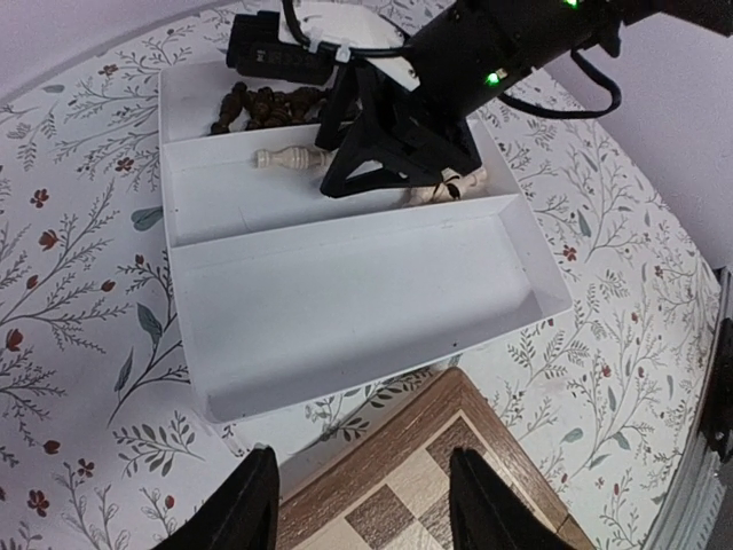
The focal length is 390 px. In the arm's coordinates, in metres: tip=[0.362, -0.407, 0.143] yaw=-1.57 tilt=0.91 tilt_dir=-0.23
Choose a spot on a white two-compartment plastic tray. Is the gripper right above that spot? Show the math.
White two-compartment plastic tray: at (312, 295)
Where the gripper would land: (300, 450)
Offset right in the image ~ 0.003 m
Offset up in the image ~ 0.098 m
Image right, in the arm's axes = (cos(yaw), sin(yaw)) = (cos(-1.57), sin(-1.57)) = (0.001, -1.000)
Image up, in the arm's axes = (-sin(yaw), cos(yaw)) = (1.000, 0.001)
Move = offset right * image right + offset up * image up = 0.003 * (0.001, -1.000) + 0.098 * (1.000, 0.001) = (0.098, -0.003) m
Goal = tip + move = (0.362, -0.407) + (0.098, -0.003) = (0.460, -0.410) m
Length of the move = sqrt(0.098**2 + (-0.003)**2) = 0.098 m
Lined up (within 0.02 m)? 0.098 >= 0.02, so no
